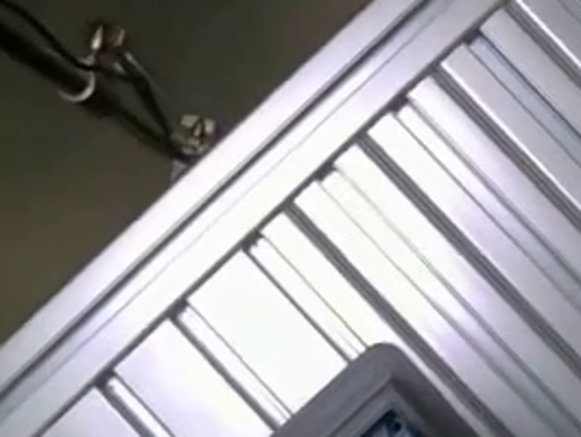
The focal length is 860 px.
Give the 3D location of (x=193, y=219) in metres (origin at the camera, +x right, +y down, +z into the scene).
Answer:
(-0.038, 0.001, 0.347)

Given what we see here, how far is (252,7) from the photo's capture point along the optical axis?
1186mm

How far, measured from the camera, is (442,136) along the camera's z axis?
13.40 inches

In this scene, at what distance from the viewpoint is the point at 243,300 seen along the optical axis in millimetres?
341

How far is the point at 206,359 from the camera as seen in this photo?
13.39 inches

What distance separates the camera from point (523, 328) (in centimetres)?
32.6

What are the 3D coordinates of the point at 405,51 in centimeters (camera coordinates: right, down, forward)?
(4.6, -6.7, 34.5)

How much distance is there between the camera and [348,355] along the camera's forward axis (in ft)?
1.093

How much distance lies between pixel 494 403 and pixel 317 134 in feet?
0.415

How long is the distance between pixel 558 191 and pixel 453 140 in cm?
4.6

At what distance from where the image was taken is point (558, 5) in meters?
0.341

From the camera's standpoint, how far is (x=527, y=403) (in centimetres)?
32.2

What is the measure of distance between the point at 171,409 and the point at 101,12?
3.171ft

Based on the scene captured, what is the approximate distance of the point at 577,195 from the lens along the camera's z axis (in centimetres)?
33.0

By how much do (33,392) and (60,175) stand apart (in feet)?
2.928

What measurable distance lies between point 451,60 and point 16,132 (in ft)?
3.223

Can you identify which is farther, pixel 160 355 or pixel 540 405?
pixel 160 355

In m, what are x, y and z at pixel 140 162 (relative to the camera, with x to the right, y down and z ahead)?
(-0.198, -0.074, 1.191)

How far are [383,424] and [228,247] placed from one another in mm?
97
